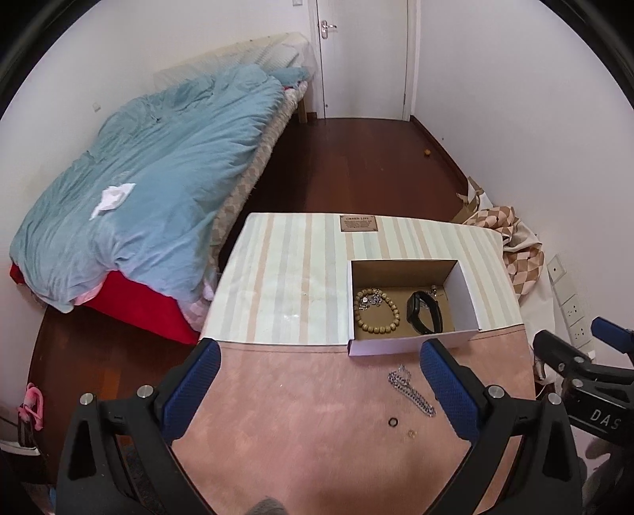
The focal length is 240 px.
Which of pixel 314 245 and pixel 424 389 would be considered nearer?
pixel 424 389

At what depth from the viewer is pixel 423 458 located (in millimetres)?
228

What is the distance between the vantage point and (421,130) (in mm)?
1814

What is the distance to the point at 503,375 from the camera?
27.8 centimetres

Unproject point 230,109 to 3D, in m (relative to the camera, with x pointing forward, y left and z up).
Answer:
(0.710, 0.326, 0.585)

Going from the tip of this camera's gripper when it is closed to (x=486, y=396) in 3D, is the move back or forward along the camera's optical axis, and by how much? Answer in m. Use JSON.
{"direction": "back", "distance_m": 0.070}

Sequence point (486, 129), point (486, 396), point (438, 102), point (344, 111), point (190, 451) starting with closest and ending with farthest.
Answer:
point (486, 396)
point (190, 451)
point (486, 129)
point (438, 102)
point (344, 111)

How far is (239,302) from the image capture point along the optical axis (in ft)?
1.29

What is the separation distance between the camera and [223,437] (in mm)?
259

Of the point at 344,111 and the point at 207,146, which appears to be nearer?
the point at 207,146

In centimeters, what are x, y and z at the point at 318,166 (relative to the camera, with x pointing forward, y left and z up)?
(147.7, 0.2, 66.4)

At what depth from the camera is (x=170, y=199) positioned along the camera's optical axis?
37.7 centimetres

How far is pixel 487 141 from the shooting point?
929 millimetres

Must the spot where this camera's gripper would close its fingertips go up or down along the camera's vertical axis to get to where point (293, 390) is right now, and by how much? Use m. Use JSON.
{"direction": "down", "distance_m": 0.133}

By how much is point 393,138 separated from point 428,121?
0.38 m

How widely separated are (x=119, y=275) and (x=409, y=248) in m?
0.63

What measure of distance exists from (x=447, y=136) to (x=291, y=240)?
5.294 feet

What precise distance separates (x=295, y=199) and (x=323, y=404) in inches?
44.87

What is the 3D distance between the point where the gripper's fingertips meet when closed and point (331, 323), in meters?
0.24

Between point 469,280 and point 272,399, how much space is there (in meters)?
0.39

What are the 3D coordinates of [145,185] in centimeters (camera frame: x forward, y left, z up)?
(37.6, 34.9, 16.8)

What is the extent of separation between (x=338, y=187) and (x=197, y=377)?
1.35 metres

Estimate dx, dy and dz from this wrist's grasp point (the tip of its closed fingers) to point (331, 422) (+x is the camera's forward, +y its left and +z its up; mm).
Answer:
(144, -17, -167)

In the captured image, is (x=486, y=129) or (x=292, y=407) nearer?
(x=292, y=407)

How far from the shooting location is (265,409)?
0.29 meters

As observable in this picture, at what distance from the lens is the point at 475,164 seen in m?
1.11

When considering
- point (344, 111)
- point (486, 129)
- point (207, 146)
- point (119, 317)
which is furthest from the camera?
point (344, 111)
